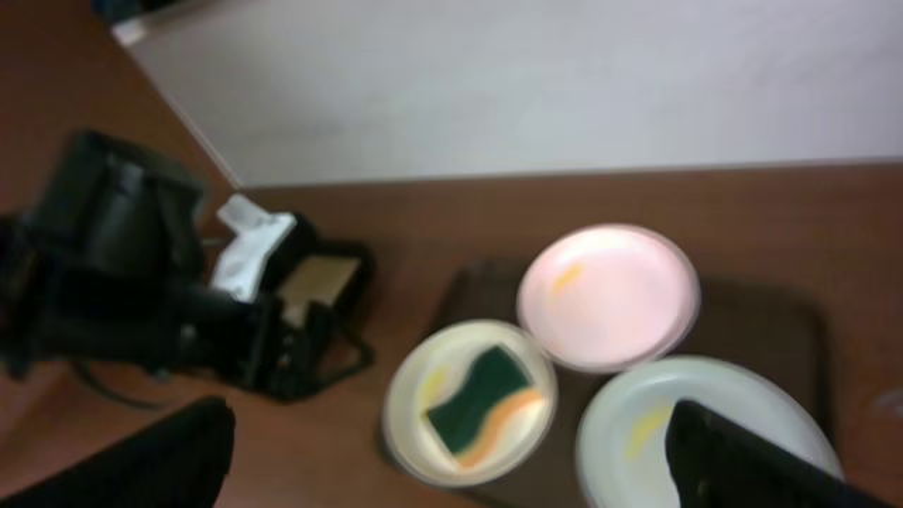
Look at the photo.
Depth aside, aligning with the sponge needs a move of 2 centimeters to the right and 27 centimeters down.
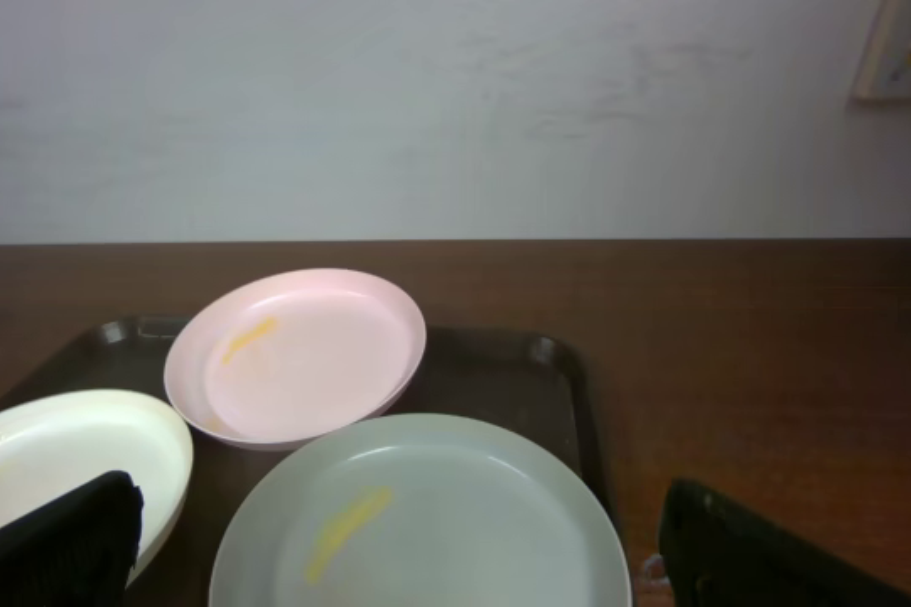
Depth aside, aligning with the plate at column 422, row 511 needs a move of 1 centimeter to the right and 15 centimeters down.
